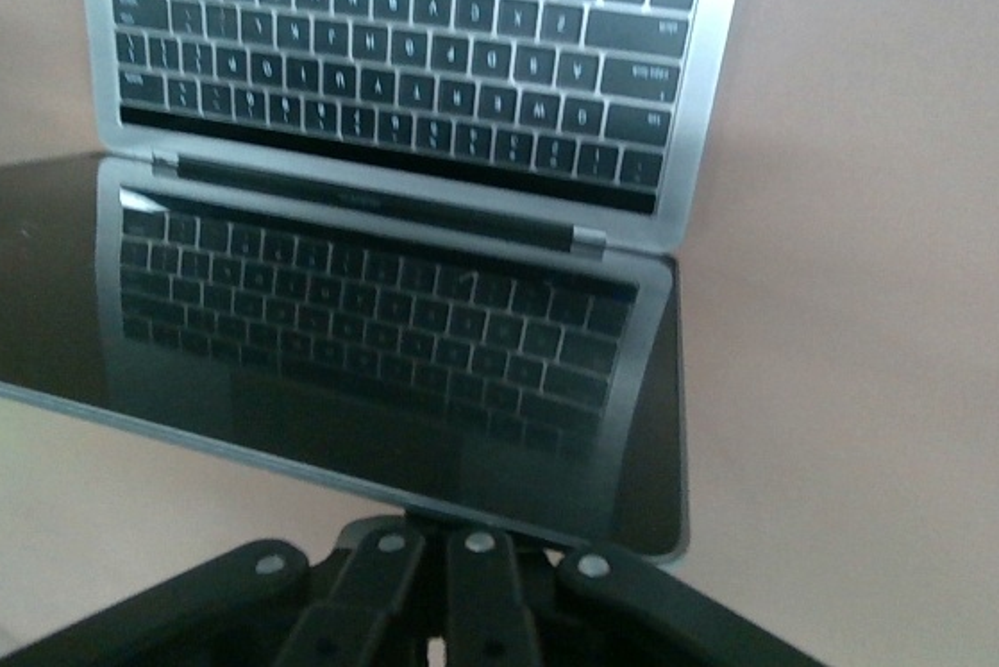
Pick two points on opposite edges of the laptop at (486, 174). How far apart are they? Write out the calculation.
True span ≈ 28.2 cm
Edges: (100, 174), (696, 174)
Apparent span = 696 - 100 = 596 px
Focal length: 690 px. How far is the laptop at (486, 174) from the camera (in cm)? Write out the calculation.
Distance from the camera = focal length × true span / apparent span = 690 × 28.2 / 596 = 32.6 cm
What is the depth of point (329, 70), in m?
0.319
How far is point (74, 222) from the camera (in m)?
0.259
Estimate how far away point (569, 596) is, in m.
0.106
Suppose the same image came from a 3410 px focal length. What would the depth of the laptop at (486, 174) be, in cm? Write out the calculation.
Distance from the camera = focal length × true span / apparent span = 3410 × 28.2 / 596 = 161.3 cm
